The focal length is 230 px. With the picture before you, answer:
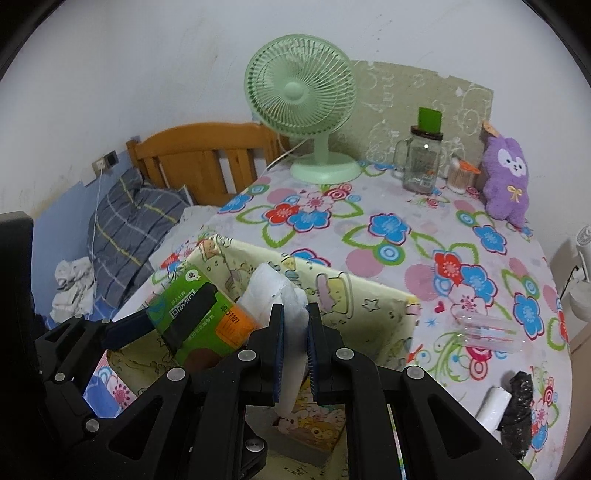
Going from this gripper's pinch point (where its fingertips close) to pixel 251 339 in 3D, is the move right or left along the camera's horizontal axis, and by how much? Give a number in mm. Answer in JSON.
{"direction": "left", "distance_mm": 20}

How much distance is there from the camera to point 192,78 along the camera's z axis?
57.3 centimetres

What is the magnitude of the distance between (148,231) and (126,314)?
586 mm

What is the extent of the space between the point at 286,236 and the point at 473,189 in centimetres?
51.7

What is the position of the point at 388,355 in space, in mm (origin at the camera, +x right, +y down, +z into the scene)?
(65, 70, 136)

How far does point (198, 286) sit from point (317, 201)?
0.33m

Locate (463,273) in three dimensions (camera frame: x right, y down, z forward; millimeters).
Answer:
(251, 30, 268)

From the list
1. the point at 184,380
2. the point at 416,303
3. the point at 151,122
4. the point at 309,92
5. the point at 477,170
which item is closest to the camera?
the point at 184,380

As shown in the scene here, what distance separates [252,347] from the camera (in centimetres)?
8.9

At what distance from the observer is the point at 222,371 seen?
69 millimetres

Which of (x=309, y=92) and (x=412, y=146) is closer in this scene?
(x=309, y=92)

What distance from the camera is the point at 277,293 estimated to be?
144mm

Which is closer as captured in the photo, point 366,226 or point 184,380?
point 184,380

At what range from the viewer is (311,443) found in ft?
0.42

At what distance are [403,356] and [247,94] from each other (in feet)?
1.58

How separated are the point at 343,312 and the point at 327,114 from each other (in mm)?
340

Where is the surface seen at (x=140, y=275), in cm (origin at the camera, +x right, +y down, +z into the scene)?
(-56.2, 8.1, 69.5)

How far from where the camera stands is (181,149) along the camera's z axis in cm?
78.3

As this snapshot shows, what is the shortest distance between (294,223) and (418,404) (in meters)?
0.35

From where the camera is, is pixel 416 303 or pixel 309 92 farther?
pixel 309 92

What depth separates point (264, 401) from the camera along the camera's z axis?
67 mm

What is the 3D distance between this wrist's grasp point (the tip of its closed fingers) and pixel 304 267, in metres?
0.06

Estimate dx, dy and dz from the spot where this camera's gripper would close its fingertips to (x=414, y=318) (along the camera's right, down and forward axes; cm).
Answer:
(8.0, 0.7, 0.4)

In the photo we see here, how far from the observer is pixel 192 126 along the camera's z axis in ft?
2.25

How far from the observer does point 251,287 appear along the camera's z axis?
161mm

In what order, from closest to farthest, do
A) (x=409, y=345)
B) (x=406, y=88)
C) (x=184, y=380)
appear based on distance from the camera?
(x=184, y=380), (x=409, y=345), (x=406, y=88)

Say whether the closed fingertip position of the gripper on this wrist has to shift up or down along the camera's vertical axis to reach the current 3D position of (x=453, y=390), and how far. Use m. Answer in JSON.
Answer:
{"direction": "down", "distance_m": 0.106}
